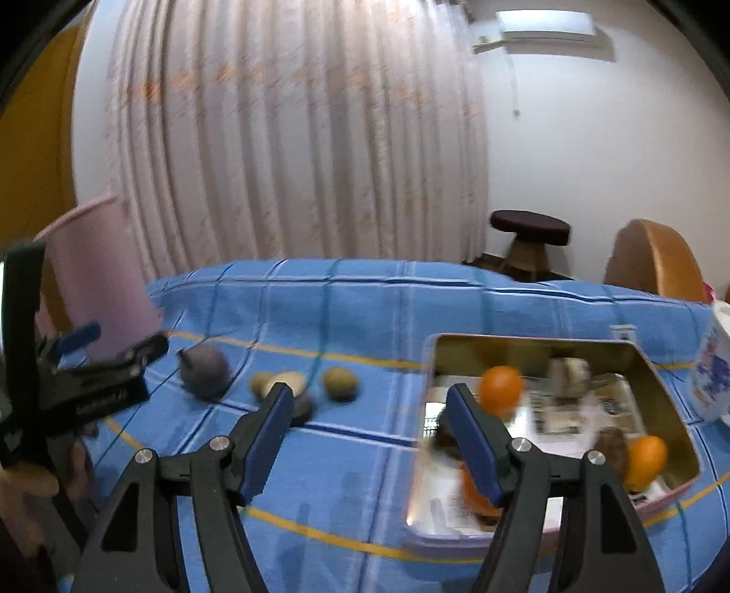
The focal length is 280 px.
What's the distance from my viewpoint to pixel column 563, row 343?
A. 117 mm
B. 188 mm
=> B. 188 mm
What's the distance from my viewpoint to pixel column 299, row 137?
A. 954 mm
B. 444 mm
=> A. 954 mm
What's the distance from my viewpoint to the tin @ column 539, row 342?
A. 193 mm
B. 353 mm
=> A. 193 mm
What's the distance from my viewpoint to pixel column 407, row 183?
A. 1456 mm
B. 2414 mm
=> A. 1456 mm
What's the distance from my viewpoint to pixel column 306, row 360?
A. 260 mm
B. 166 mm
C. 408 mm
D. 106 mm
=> A. 260 mm
